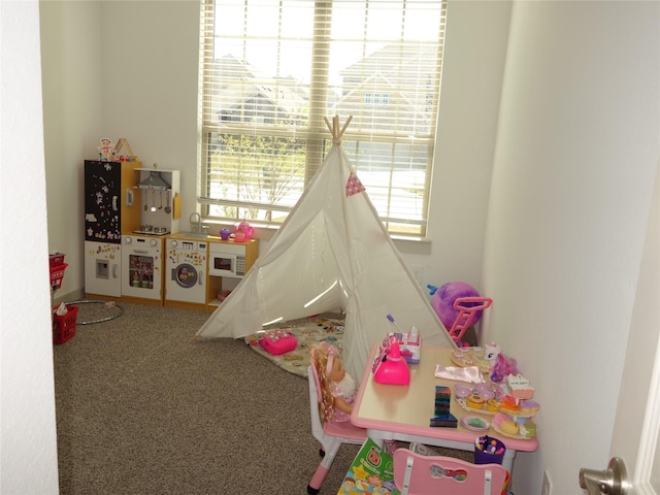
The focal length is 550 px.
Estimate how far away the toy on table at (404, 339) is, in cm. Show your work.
Edges: (387, 314), (418, 363)
Physical size ≈ 24.6 cm
Size in the image = sqrt((418 - 387)^2 + (363 - 314)^2) = 58 px
Depth = focal length * physical size / size in the image = 550 * 24.6 / 58 = 233.3 cm
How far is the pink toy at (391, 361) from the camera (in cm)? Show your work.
Edges: (392, 337), (391, 385)
Physical size ≈ 18.5 cm
Size in the image = sqrt((392 - 391)^2 + (385 - 337)^2) = 48 px
Depth = focal length * physical size / size in the image = 550 * 18.5 / 48 = 212.0 cm
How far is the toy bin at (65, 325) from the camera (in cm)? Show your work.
Edges: (66, 305), (62, 344)
Physical size ≈ 26.8 cm
Size in the image = sqrt((66 - 62)^2 + (344 - 305)^2) = 39 px
Depth = focal length * physical size / size in the image = 550 * 26.8 / 39 = 377.9 cm
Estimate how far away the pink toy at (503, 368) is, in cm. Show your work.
Edges: (501, 353), (501, 382)
Physical size ≈ 11.3 cm
Size in the image = 382 - 353 = 29 px
Depth = focal length * physical size / size in the image = 550 * 11.3 / 29 = 214.3 cm
